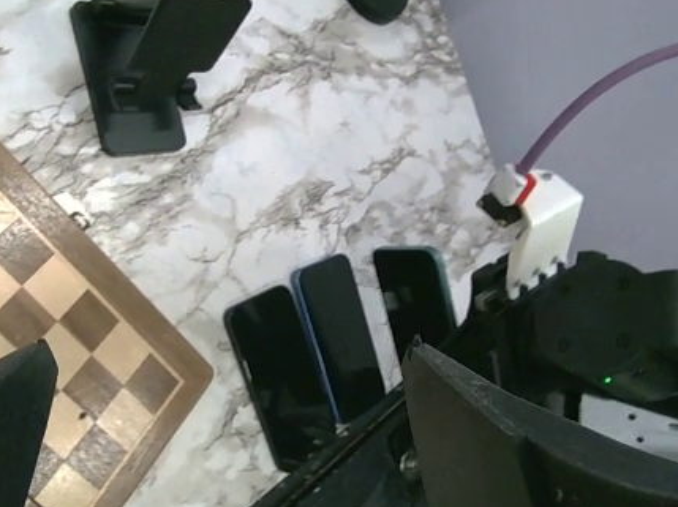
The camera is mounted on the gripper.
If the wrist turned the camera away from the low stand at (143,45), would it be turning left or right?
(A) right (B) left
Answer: (A)
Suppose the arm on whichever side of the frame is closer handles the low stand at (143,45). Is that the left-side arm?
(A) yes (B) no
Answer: (A)
